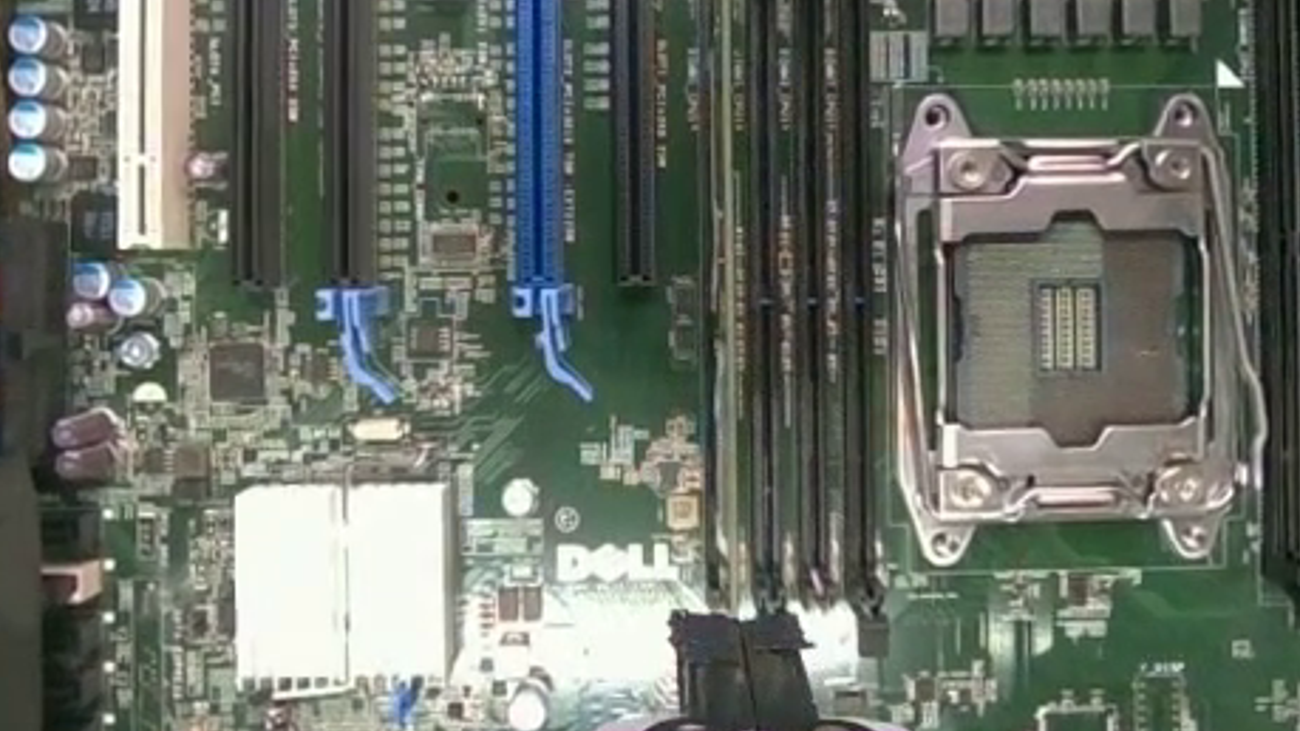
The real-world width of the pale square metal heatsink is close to 4 cm.
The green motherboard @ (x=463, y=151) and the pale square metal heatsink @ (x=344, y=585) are 10 cm apart.
